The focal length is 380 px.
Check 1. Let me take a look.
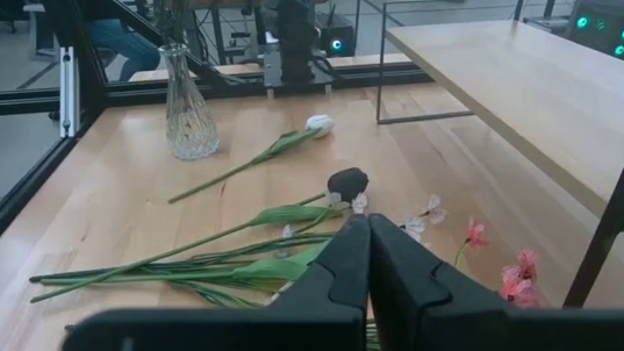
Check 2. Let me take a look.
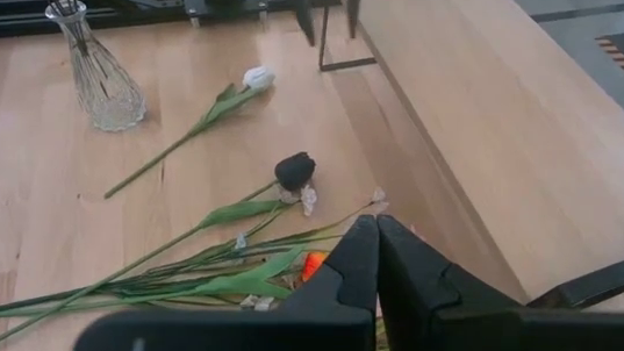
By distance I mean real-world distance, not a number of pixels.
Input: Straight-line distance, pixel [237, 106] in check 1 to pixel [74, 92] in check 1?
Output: 253 millimeters
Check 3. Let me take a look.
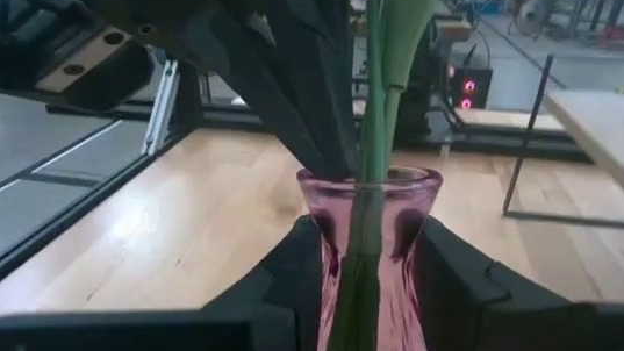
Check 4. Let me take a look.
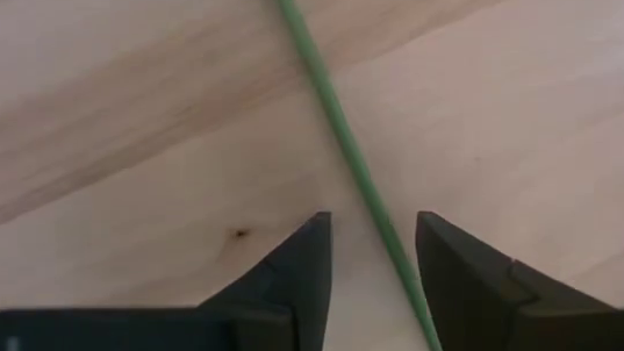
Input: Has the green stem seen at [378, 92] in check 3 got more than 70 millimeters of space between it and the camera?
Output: Yes
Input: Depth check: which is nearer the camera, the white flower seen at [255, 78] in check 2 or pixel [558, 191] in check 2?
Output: Pixel [558, 191] in check 2
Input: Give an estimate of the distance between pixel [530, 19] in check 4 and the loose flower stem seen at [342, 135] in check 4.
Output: 67 millimeters
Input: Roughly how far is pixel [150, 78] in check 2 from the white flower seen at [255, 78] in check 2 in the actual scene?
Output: 149 millimeters
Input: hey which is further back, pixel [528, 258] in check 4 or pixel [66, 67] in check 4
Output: Pixel [528, 258] in check 4
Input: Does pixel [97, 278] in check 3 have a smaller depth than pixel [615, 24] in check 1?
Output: Yes
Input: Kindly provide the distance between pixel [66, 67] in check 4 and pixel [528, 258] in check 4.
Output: 144 millimeters
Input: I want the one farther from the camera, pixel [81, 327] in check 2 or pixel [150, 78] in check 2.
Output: Pixel [150, 78] in check 2
